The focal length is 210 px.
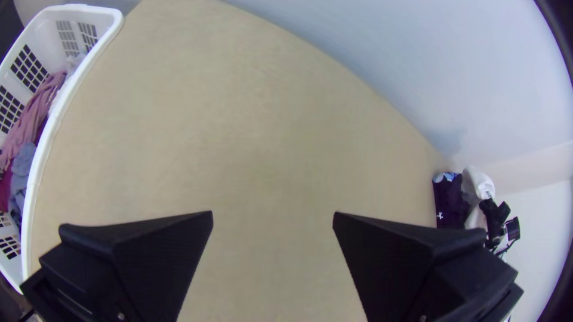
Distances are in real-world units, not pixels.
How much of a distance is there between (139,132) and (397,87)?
2.014 feet

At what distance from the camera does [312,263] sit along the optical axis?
12.40 inches

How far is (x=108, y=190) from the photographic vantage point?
0.679 feet

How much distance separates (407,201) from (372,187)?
17.7cm

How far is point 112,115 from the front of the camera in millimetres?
221

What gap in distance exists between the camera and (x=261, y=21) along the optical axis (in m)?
0.354

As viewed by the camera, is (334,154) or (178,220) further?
(334,154)

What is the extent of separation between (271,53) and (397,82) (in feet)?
1.196

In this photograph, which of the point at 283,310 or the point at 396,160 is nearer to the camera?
the point at 283,310

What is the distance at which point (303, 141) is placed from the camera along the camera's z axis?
344 millimetres

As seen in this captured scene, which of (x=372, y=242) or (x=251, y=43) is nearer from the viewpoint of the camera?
(x=372, y=242)

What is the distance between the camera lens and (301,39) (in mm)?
409

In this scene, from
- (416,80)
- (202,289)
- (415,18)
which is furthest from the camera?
(416,80)

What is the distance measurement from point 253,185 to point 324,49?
368 mm

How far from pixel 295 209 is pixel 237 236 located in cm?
10.0

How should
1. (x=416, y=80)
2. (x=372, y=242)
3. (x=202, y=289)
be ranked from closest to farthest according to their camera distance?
(x=372, y=242)
(x=202, y=289)
(x=416, y=80)

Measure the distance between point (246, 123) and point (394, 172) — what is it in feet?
1.259

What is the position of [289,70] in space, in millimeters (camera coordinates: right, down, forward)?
(32, -179, 359)

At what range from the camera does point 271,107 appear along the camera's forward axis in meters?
0.328

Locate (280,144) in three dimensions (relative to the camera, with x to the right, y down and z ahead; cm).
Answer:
(1.4, -3.3, 32.5)

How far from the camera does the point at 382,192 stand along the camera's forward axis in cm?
41.9

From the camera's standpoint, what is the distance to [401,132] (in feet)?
1.641

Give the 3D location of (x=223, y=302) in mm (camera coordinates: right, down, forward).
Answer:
(-70, 199, 245)
